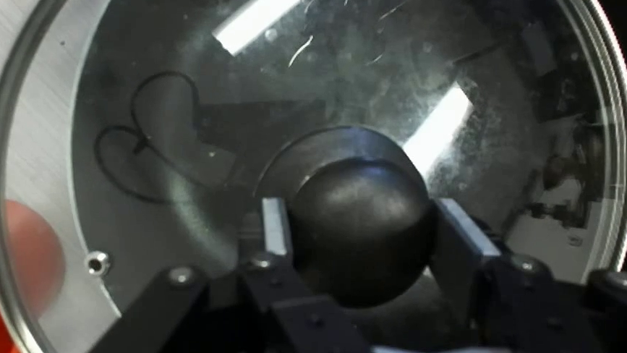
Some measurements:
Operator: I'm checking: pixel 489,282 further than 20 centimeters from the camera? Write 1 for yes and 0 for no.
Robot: 0
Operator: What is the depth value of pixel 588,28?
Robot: The depth is 21.5 centimeters.
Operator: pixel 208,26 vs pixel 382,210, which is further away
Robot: It would be pixel 208,26.
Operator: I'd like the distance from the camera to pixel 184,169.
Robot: I'd estimate 20.1 centimeters.
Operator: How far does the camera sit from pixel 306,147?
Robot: It's about 17.6 centimeters away.
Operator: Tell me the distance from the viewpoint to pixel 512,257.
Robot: Roughly 13.6 centimeters from the viewpoint.
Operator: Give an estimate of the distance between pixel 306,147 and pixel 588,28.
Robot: Just about 12.3 centimeters.
